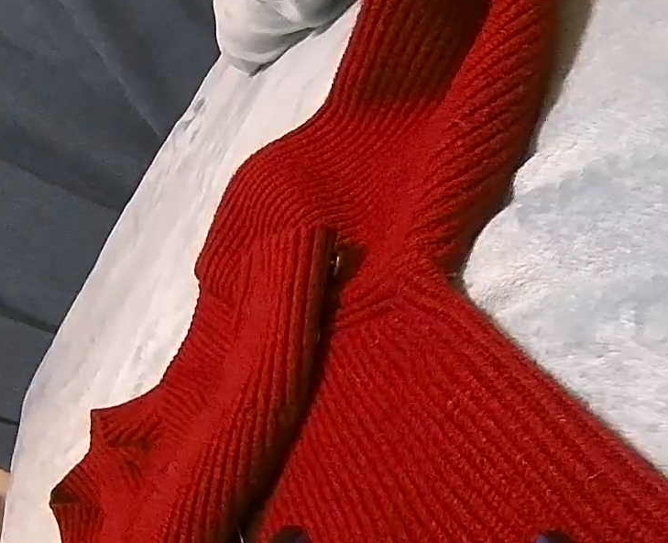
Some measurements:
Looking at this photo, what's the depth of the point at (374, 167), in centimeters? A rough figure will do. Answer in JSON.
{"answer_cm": 29}
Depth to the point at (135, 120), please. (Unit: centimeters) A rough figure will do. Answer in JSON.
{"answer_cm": 118}
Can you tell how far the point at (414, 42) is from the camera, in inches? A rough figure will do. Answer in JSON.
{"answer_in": 11}
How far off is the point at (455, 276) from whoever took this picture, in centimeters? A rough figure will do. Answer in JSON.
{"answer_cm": 23}
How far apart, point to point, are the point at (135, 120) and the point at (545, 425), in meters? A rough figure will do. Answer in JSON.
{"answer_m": 1.14}
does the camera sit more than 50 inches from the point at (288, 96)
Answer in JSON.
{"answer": false}
